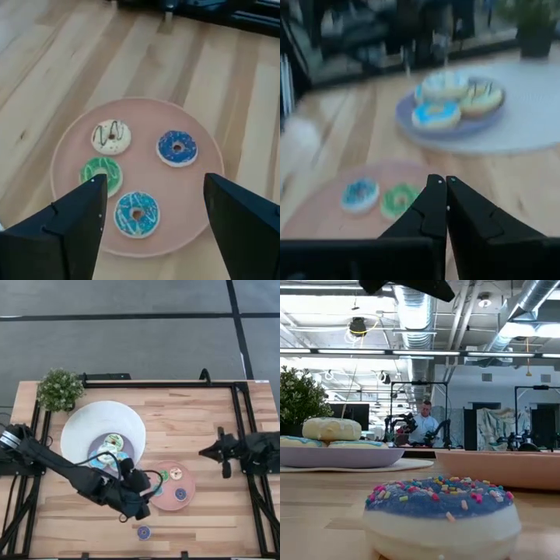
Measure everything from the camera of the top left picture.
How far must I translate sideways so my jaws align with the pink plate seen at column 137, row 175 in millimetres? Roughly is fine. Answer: left: 8
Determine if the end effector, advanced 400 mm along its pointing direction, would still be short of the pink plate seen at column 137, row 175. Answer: Nope.
